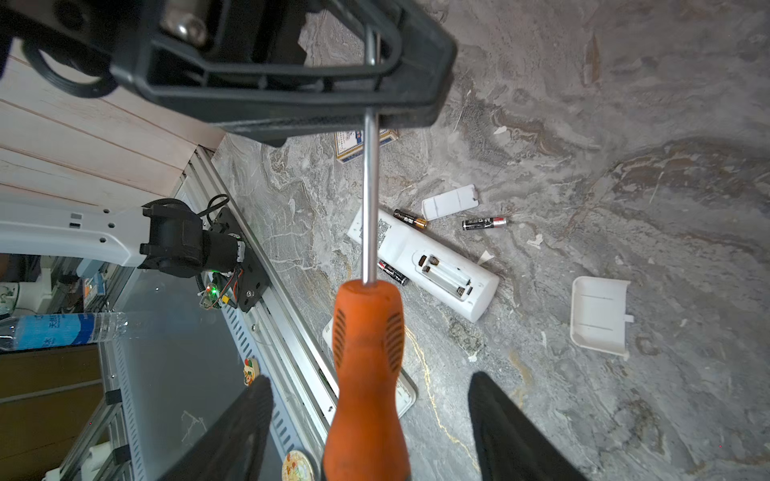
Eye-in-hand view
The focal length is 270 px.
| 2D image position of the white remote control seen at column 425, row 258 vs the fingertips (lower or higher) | higher |
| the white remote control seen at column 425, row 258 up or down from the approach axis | down |
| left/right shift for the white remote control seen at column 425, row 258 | 6.5 centimeters right |
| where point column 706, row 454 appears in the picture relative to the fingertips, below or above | below |
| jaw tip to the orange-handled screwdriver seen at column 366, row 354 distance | 2.6 centimeters |
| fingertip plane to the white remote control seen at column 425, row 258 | 18.6 centimeters |
